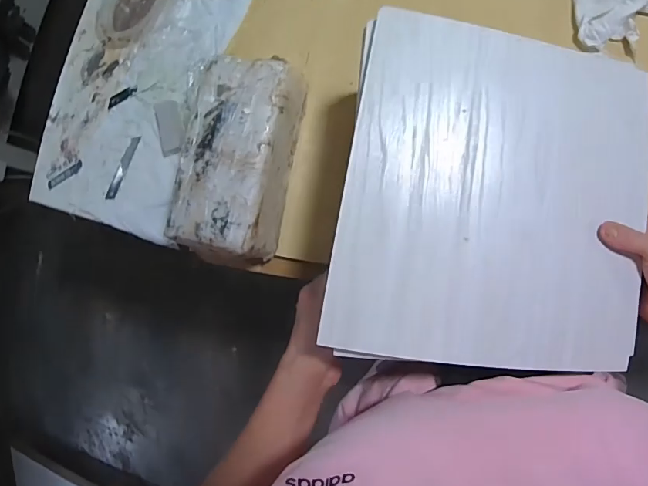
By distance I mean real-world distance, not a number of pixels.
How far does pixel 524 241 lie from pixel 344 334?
16.0cm

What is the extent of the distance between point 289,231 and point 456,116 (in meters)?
0.261

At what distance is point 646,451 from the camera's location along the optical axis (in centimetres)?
21.3

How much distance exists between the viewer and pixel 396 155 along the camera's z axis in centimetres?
36.0

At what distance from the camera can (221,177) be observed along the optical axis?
470 mm

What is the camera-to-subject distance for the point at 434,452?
0.843 ft

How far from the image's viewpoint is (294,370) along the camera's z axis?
0.409 m

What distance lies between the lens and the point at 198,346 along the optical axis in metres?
1.532

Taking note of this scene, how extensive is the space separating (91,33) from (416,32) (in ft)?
1.954

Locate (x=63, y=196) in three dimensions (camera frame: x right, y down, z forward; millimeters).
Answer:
(-410, -53, 663)

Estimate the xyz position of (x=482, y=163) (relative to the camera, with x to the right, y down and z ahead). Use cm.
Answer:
(12.6, -6.2, 35.9)

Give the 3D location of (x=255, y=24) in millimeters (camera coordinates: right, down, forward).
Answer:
(-102, -299, 606)

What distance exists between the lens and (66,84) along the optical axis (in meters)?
0.677

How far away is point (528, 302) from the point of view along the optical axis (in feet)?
1.172

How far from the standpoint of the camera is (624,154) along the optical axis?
1.156 feet
